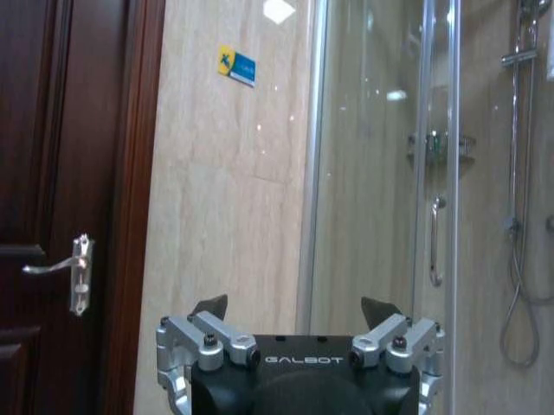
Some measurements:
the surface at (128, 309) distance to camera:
65 cm
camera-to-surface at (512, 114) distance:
121 cm
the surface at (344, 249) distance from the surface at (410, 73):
41 cm
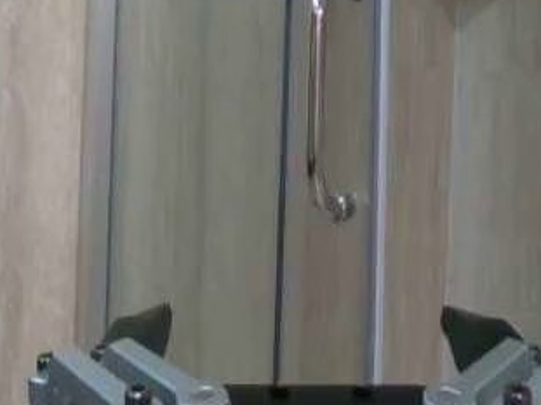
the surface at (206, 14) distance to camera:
59 cm
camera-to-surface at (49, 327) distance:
76 cm
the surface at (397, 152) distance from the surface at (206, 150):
66 cm
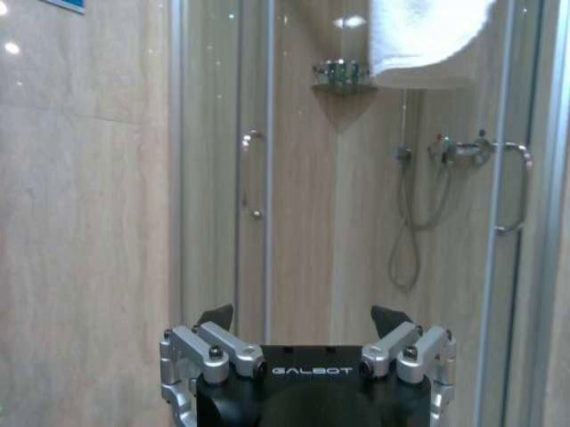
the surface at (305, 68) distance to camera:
133 cm
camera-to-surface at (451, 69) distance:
46 cm
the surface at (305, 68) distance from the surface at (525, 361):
115 cm
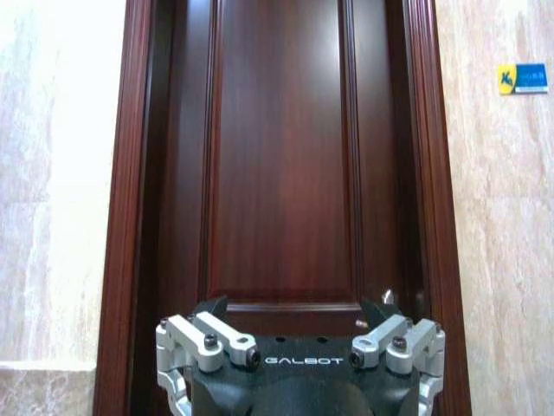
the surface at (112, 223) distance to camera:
66 cm
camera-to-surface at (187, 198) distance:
79 cm
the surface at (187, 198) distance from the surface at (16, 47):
56 cm
